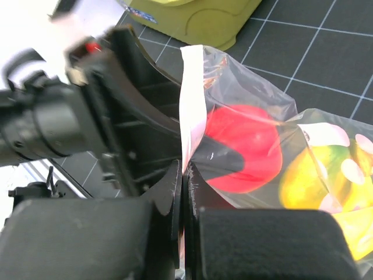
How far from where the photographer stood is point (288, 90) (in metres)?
0.398

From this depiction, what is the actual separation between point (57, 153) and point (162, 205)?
0.402ft

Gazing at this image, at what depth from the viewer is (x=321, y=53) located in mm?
394

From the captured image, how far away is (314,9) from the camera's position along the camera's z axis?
0.422m

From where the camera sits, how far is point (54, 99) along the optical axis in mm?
153

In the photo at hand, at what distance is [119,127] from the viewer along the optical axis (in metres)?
0.132

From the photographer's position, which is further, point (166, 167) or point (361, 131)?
point (361, 131)

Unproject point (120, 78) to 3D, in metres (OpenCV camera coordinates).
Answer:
(-0.034, -0.032, 0.118)

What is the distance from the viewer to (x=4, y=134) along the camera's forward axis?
153 millimetres

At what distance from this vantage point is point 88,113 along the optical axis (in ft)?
0.426

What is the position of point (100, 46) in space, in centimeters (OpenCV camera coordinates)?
(-5.7, -6.1, 14.8)

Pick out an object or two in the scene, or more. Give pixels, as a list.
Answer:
- zipper (192, 105)
- orange-yellow fruit (309, 175)
- red fruit (244, 145)

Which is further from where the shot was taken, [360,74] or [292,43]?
[292,43]

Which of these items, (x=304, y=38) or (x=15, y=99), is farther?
(x=304, y=38)

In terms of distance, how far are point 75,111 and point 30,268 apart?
11.8cm

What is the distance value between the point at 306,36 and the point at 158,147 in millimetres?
406

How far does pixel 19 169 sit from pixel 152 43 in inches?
20.29

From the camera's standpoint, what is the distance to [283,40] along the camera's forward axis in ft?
1.417
